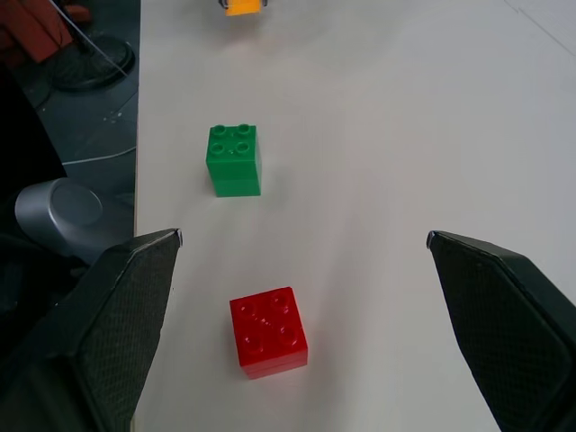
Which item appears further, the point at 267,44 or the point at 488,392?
the point at 267,44

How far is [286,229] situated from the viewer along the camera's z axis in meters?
0.226

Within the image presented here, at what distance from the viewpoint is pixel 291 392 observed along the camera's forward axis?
0.172 meters

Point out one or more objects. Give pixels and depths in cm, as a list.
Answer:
- red cube (267, 331): 15.9 cm
- green cube (233, 157): 21.4 cm

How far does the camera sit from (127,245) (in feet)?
0.260

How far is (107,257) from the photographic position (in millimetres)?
73

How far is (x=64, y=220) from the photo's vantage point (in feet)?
1.196

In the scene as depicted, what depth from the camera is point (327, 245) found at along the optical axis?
21.7 centimetres

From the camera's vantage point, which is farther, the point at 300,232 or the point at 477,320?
the point at 300,232

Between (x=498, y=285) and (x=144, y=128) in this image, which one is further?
(x=144, y=128)

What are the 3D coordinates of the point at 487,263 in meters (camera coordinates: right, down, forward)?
(0.043, 0.010, 0.074)

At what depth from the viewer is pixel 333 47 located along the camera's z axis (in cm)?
33.3

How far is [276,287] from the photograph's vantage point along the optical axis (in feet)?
0.665

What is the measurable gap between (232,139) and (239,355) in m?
0.128

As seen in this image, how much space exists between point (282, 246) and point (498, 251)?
15.2 centimetres

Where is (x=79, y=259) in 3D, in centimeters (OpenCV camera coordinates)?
(-22.2, 4.8, 38.4)

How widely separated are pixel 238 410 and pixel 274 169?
0.502 ft

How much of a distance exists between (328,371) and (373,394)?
2.3 centimetres
